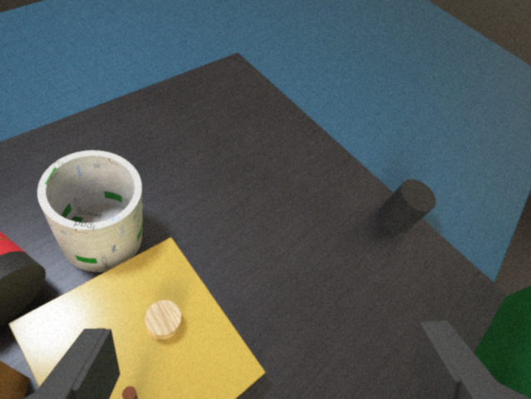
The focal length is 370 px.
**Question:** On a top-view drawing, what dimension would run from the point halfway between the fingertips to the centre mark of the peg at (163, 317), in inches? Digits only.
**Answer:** 2

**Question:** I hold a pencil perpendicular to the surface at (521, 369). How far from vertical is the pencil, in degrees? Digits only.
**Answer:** 90

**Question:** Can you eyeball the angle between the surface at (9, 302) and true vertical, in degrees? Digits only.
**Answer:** 0

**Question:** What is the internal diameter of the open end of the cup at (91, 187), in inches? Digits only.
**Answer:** 2

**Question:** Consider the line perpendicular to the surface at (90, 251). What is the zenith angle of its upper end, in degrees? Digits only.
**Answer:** 89

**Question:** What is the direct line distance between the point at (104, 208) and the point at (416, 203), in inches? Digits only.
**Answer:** 11

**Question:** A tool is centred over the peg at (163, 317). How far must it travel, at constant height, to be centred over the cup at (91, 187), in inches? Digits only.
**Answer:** 4

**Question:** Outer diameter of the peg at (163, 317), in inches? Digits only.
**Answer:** 1

